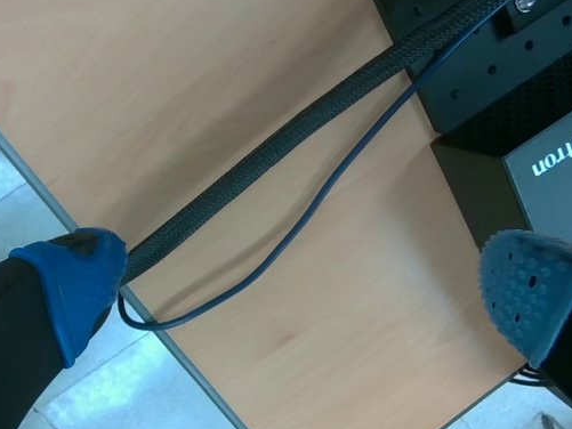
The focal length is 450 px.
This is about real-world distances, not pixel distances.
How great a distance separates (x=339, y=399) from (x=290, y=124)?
0.23 meters

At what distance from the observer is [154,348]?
42.44 inches

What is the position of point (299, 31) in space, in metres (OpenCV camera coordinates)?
(0.008, -0.115, 0.286)

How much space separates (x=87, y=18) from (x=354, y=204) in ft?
0.68

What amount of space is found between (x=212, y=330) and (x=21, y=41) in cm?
22.0

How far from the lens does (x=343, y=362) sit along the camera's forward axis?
13.91 inches

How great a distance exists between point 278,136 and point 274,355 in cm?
16.8

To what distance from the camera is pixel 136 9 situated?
26.2 cm

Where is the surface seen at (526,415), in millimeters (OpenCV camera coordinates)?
(773, 649, 1451)

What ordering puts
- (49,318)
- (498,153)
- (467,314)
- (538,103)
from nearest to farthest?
(49,318), (498,153), (538,103), (467,314)

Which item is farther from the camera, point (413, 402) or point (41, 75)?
point (413, 402)

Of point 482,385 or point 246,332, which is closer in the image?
point 246,332

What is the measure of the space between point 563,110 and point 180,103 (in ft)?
0.73

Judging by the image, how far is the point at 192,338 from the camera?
31.9 centimetres

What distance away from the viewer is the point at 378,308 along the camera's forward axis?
34.8cm

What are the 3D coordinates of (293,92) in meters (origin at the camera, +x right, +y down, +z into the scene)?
(0.005, -0.078, 0.294)

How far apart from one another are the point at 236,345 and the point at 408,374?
0.484 ft

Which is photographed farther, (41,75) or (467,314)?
(467,314)

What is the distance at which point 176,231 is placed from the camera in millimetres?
272

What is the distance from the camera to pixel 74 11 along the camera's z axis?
0.834ft

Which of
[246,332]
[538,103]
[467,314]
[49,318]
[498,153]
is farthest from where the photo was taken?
[467,314]

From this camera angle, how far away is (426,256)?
1.134ft

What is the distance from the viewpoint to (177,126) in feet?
0.93
